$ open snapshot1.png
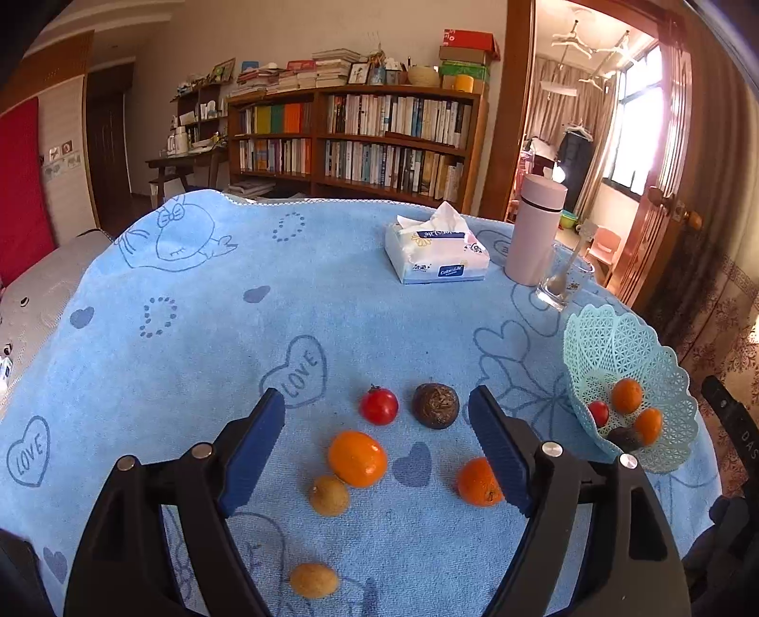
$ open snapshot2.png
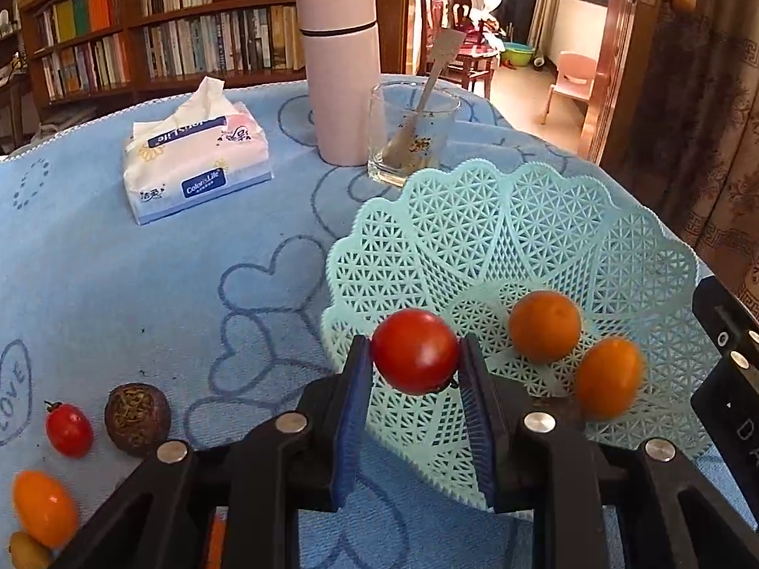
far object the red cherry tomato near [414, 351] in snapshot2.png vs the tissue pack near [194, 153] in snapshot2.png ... the tissue pack
